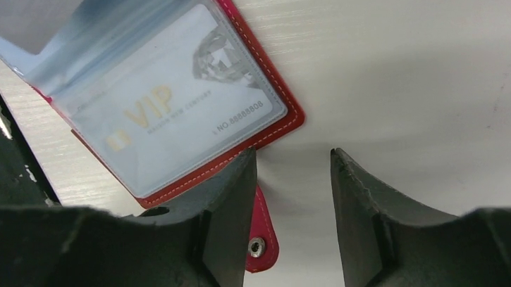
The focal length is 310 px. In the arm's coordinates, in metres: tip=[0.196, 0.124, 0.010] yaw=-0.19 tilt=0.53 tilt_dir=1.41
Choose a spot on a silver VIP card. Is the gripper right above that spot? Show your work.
Silver VIP card: pixel (184, 100)
Spot straight below the gripper: (292, 149)
Offset right in the image ≈ -0.048 m
Offset up in the image ≈ 0.028 m
Image right, in the arm's axes = (cos(yaw), sin(yaw)) = (cos(-0.19), sin(-0.19)) = (0.982, -0.189)
Image up, in the arm's axes = (-sin(yaw), cos(yaw)) = (0.189, 0.982)
Move = offset right × image right + offset up × image up = -0.048 × (0.982, -0.189) + 0.028 × (0.189, 0.982) = (-0.042, 0.037) m
Goal = tip + move = (0.196, 0.124) + (-0.042, 0.037) = (0.154, 0.161) m
Distance to move = √((-0.042)² + 0.037²) = 0.056 m
Lined up (within 0.02 m)? 0.056 ≥ 0.02, so no
